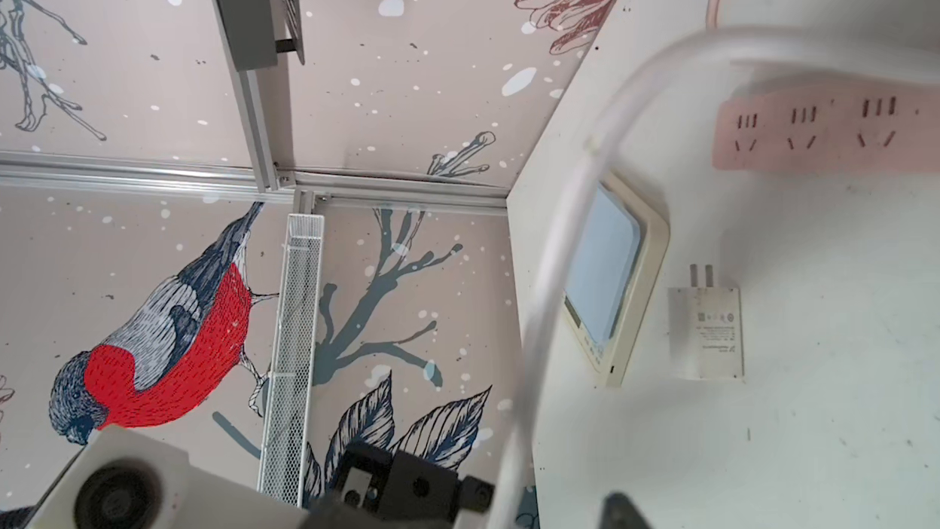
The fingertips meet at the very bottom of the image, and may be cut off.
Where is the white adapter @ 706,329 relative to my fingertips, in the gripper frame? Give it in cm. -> You'd move 16 cm to the right, 13 cm down and 22 cm forward.
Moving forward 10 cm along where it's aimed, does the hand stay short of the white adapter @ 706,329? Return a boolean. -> true
